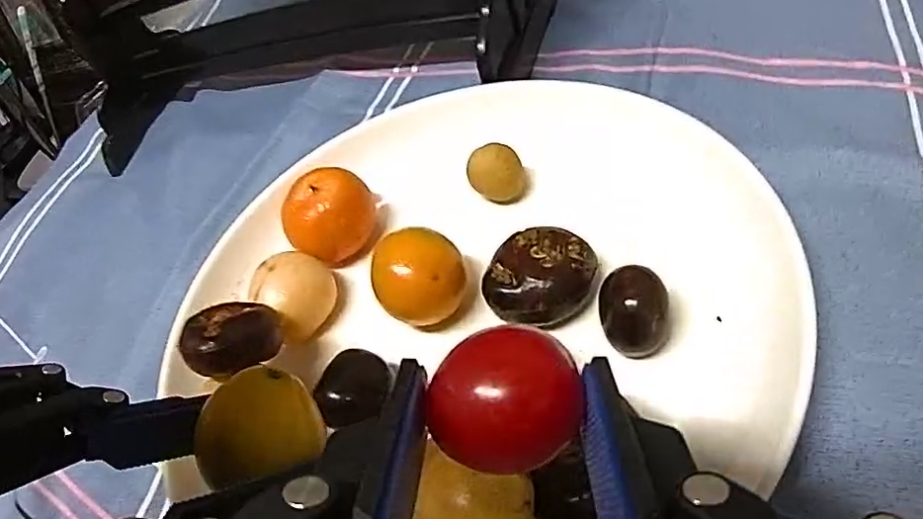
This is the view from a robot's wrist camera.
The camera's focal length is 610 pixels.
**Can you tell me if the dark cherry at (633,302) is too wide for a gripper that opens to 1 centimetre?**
yes

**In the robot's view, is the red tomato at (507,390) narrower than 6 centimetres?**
yes

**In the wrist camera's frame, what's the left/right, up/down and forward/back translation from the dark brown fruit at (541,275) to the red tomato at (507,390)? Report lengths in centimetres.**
left by 1.2 centimetres; down by 1.2 centimetres; back by 11.0 centimetres

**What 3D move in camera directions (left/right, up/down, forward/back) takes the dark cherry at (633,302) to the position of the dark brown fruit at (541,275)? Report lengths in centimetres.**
left by 3.0 centimetres; up by 0.8 centimetres; forward by 2.0 centimetres

